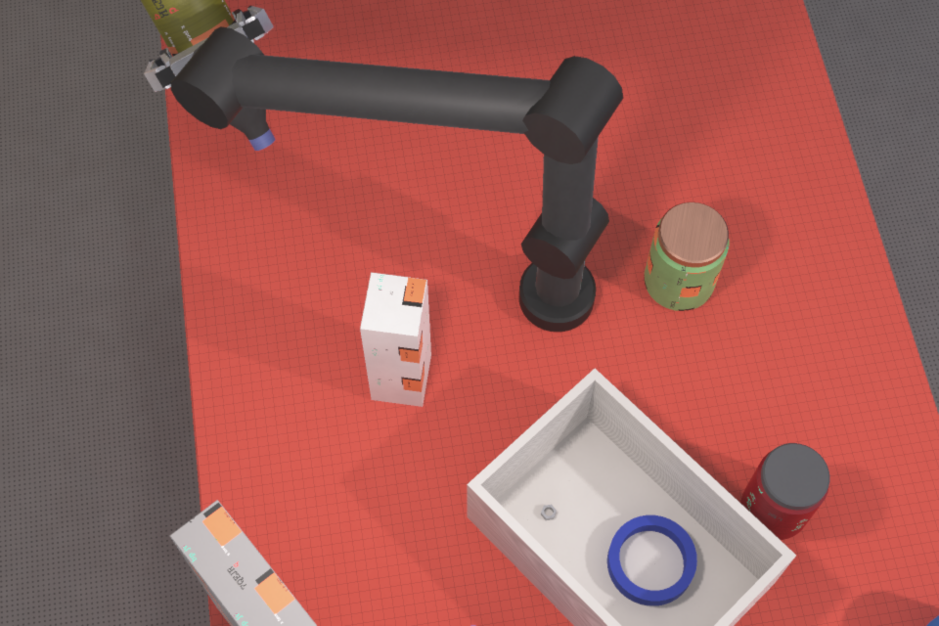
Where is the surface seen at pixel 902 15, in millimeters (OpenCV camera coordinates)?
(928, -638, 3020)

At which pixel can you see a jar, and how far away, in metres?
[686, 256], 1.648 metres

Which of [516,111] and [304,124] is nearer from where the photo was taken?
[516,111]

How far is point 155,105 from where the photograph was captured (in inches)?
114.75

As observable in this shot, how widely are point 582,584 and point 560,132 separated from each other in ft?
1.791

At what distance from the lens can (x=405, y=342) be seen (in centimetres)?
153.9

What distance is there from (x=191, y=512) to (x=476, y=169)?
40.15 inches

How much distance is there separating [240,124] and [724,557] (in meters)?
0.784

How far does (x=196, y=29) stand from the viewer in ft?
5.488

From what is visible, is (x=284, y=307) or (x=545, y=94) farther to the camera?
(x=284, y=307)

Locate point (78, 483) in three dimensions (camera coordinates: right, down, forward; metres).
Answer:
(-0.711, 0.311, 2.563)

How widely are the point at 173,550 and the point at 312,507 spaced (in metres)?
0.946

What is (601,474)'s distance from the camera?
1.666 m

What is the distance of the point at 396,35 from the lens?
194.0 centimetres

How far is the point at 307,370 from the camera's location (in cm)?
172.6

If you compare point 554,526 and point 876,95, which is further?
point 876,95

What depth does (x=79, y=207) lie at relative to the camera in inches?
110.62

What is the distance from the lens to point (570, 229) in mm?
1550
